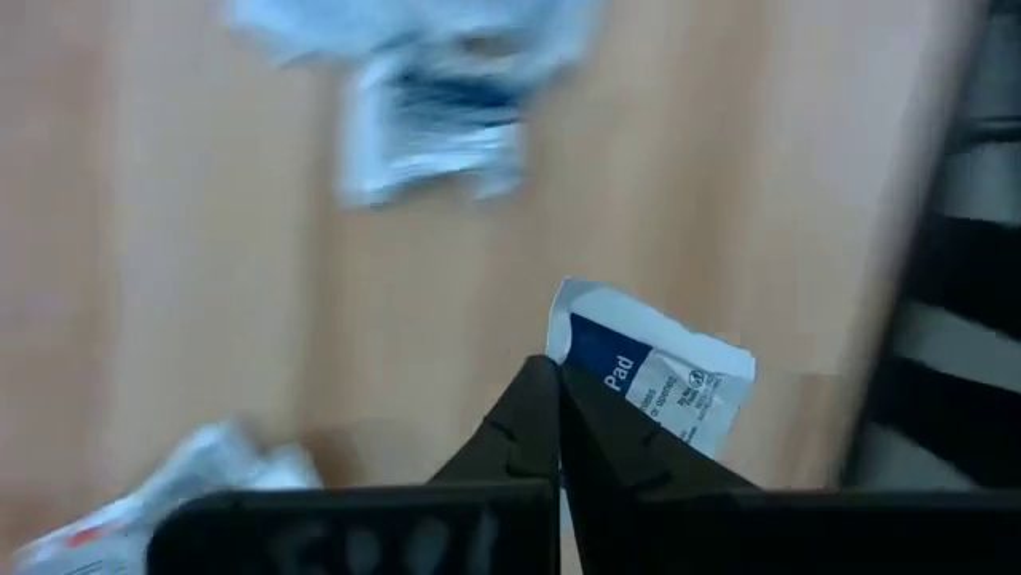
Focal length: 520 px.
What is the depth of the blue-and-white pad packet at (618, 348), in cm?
10.9
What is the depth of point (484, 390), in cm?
15.4
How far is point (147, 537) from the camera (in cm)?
13.4
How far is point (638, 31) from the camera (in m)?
0.146
